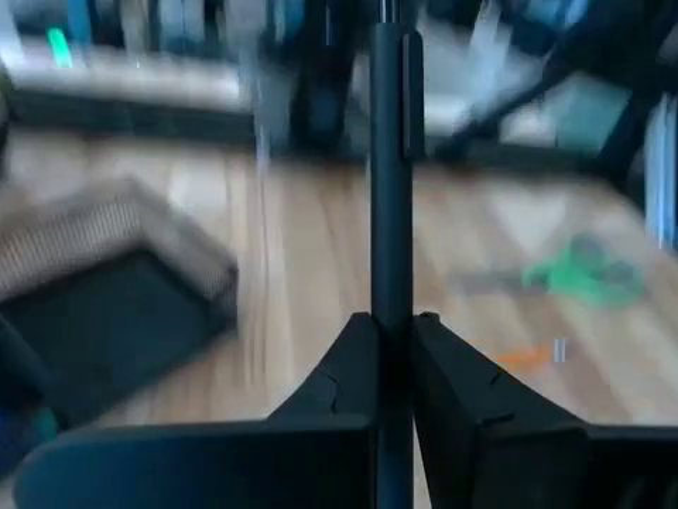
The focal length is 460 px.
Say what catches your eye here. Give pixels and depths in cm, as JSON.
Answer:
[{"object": "dark pen", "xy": [390, 185], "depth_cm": 9.7}]

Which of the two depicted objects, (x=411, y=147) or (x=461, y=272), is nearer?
(x=411, y=147)

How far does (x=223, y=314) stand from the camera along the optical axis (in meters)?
0.279

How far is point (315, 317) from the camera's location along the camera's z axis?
30.1cm

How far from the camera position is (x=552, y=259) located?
1.255ft

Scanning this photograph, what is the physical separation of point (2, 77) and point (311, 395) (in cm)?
38.2

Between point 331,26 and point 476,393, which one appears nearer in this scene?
point 476,393

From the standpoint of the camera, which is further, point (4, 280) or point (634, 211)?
point (634, 211)

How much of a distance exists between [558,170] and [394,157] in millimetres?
491

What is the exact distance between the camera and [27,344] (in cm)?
24.7

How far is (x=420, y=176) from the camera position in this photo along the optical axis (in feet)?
1.515

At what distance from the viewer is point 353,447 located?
3.5cm

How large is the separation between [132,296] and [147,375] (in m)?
0.062

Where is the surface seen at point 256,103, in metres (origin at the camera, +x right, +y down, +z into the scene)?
(-0.081, -0.148, 0.457)

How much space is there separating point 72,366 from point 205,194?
18.0cm

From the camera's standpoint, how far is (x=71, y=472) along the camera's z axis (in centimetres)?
3.7

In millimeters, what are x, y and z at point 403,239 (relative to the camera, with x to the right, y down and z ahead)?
(14, -3, 98)

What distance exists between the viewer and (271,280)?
12.55 inches
